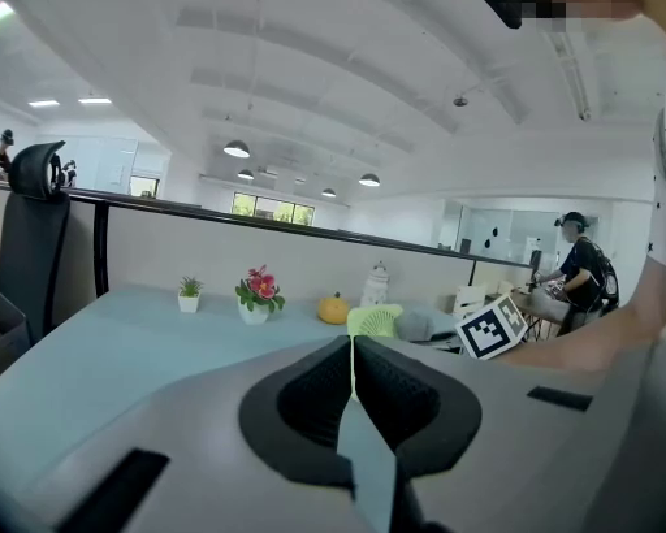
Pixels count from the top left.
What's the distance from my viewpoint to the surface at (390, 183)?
5167 mm

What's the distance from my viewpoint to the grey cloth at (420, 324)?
334 mm

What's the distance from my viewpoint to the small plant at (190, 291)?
465 mm

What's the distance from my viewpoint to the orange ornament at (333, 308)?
569 mm

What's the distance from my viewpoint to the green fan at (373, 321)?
345 mm

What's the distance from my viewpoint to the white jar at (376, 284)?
602 mm

